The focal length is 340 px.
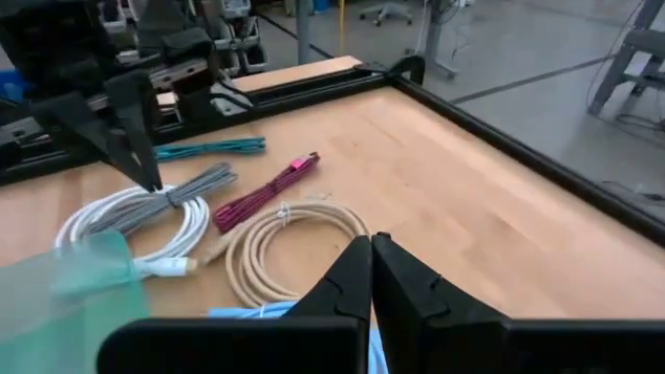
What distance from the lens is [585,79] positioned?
2.825 meters

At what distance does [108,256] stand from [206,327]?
349mm

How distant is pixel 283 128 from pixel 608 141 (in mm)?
2391

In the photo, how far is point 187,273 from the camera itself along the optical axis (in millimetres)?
326

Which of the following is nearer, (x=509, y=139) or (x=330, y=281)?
(x=330, y=281)

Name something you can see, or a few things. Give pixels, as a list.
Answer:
- teal cable (208, 148)
- magenta cable (264, 192)

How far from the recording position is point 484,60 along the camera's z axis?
10.324ft

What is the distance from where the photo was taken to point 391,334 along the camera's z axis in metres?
0.077

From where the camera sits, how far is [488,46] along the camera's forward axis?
3433 millimetres

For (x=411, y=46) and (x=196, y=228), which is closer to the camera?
(x=196, y=228)

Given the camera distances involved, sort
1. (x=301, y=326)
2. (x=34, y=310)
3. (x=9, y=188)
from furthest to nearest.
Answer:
1. (x=9, y=188)
2. (x=34, y=310)
3. (x=301, y=326)

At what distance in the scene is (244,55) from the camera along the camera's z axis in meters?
1.998

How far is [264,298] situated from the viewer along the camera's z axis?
1.009ft

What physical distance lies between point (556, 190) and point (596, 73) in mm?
3327

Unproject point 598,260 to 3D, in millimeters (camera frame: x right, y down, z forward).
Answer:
(278, 77, 347)

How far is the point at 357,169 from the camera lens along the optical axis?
0.468 meters

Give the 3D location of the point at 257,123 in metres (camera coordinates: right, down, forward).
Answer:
(-0.125, -0.106, 0.565)

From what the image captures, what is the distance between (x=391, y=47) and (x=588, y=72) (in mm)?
1740
